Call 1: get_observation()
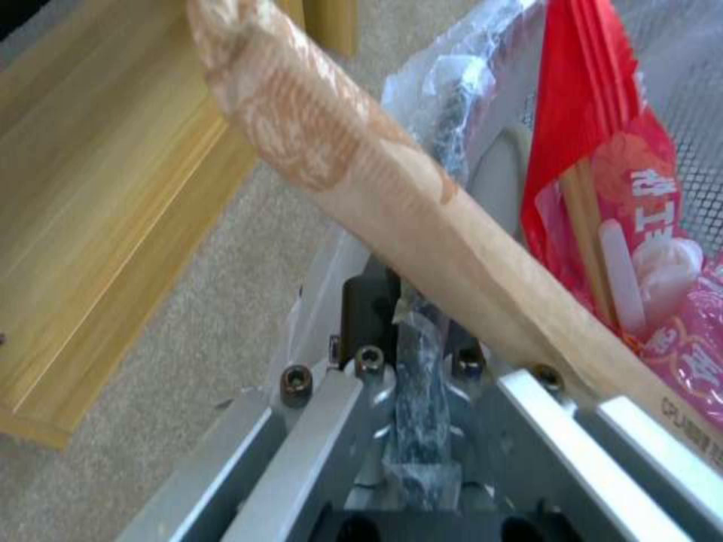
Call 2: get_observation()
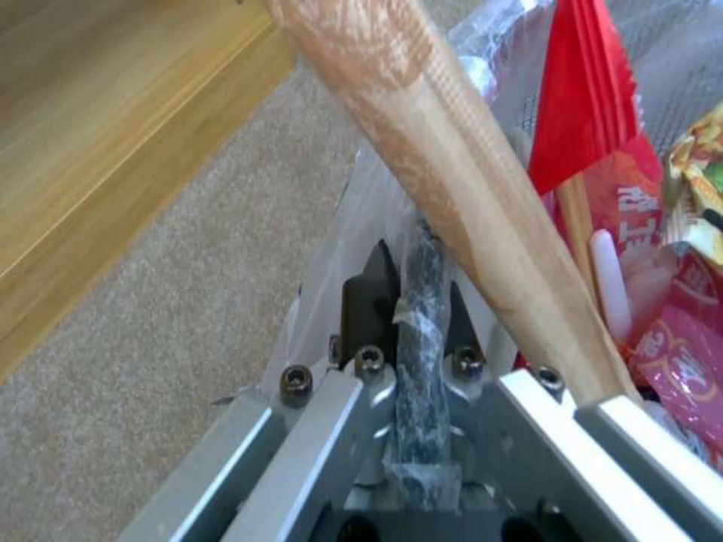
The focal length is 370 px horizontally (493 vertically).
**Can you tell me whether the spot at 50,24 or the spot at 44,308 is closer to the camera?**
spot at 44,308

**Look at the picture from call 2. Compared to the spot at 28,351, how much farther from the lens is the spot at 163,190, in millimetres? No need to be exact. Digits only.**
90

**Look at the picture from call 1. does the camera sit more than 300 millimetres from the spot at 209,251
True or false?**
True.

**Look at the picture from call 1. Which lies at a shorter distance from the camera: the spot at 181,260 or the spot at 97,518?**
spot at 97,518

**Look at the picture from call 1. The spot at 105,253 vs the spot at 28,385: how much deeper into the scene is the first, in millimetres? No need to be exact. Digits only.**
61

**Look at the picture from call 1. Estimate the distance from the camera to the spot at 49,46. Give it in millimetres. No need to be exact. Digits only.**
620

